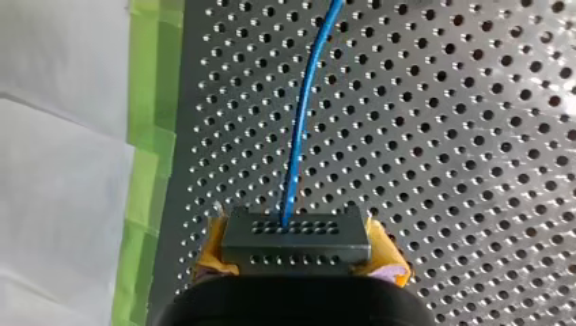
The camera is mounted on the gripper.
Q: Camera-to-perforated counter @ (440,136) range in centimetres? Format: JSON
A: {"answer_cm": 32.1}
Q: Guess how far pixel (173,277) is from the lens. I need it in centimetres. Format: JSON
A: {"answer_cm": 43.2}
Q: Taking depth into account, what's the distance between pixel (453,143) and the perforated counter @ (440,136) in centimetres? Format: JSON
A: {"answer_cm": 1.1}
